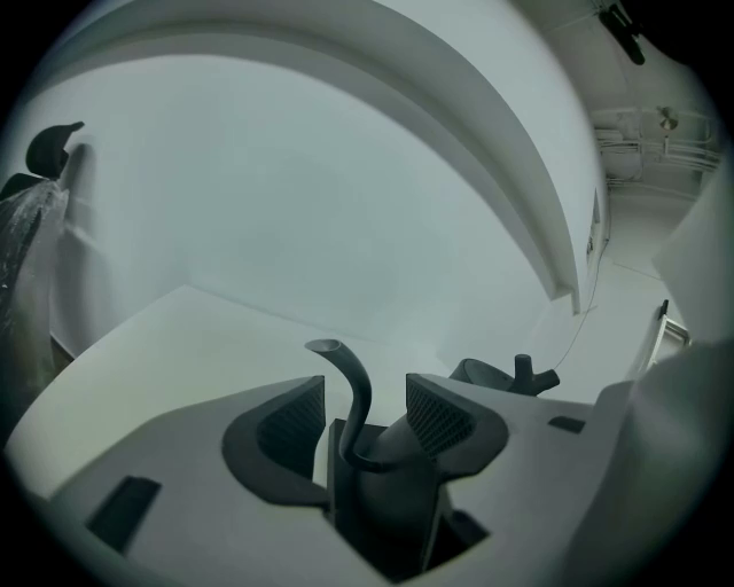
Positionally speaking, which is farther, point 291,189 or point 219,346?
point 291,189

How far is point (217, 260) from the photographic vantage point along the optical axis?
1.017 ft

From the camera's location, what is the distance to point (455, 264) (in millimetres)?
500

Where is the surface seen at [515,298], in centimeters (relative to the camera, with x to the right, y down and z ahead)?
(72.2, 2.4, 69.0)

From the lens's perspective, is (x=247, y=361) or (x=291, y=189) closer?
(x=247, y=361)

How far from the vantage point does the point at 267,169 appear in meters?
0.281

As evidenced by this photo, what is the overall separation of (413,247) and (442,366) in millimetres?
424

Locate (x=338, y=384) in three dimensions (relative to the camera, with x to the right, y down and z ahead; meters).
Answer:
(-0.052, 0.170, 0.300)

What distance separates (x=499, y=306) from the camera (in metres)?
0.658

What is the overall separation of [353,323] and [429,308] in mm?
245

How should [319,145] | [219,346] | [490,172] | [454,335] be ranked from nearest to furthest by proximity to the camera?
1. [219,346]
2. [319,145]
3. [490,172]
4. [454,335]

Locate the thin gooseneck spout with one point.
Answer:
(360, 392)

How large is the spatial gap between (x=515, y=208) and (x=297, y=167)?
749mm

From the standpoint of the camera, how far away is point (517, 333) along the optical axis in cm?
82.7

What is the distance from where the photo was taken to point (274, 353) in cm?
27.8

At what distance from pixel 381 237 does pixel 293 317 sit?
0.957 ft

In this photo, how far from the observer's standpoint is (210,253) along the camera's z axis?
0.300 meters

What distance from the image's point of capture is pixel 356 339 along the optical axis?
18.69 inches
